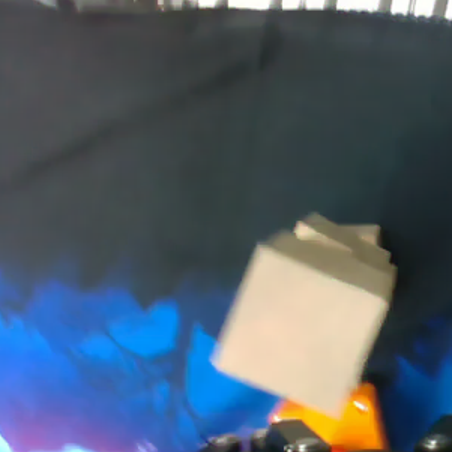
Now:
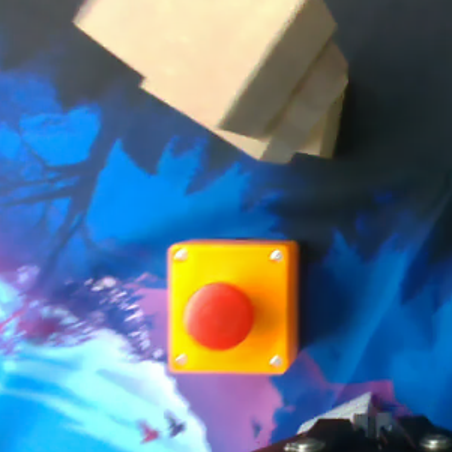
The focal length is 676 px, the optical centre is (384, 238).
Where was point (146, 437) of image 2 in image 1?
out of view
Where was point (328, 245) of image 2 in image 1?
[396, 371]
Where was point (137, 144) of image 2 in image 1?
[213, 322]
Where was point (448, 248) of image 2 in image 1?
out of view
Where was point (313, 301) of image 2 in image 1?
[394, 420]
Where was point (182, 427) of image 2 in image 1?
out of view
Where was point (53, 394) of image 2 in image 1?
out of view
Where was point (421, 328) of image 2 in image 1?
out of view
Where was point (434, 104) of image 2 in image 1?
out of view
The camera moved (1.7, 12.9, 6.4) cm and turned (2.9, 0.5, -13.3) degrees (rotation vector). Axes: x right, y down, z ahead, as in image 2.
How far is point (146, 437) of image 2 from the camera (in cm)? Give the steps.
Match in image 1: out of view, so can't triangulate
Depth ≈ 49.7 cm
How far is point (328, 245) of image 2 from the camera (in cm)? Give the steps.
Match in image 1: (396, 371)
Lens distortion: small
With the camera's turn undone = (396, 371) rotated by (-2.9, -0.5, 13.3) degrees = (355, 405)
Disparity in y = 405 - 245 = 160 px
Pixels from centre = 405 - 238 = 167 px
Depth = (focal length × move down - pixels from centre × move ahead) / disparity = (676 × 12.9 - 167 × 6.4) / 160 = (8720.4 - 1068.8) / 160 = 7651.6 / 160 = 47.8 cm
